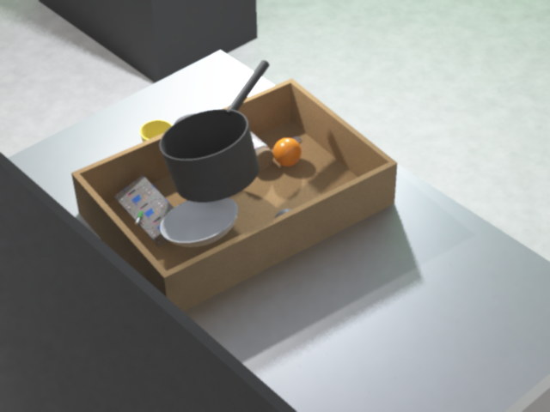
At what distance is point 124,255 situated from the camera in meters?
2.36

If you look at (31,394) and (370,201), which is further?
(31,394)

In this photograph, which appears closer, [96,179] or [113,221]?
[113,221]

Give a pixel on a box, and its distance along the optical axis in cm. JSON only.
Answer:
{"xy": [146, 203], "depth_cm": 246.5}

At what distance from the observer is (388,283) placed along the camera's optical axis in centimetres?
233.7

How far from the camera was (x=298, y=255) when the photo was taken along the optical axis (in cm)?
240.5

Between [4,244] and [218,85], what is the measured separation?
2.608ft

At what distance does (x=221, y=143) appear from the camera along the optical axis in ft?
8.31

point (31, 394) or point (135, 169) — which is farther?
point (31, 394)

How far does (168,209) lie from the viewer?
8.001 ft

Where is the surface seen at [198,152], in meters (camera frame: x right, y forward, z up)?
(-0.174, 2.535, 0.123)

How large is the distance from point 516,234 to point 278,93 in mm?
1418

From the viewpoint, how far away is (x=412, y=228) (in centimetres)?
246.1

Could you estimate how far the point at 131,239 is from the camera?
89.73 inches

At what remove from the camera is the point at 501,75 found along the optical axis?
4.47 m

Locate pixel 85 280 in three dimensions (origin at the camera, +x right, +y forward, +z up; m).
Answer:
(-0.352, 2.053, -0.138)

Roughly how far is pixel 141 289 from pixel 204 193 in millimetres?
552

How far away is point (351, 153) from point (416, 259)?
0.32m
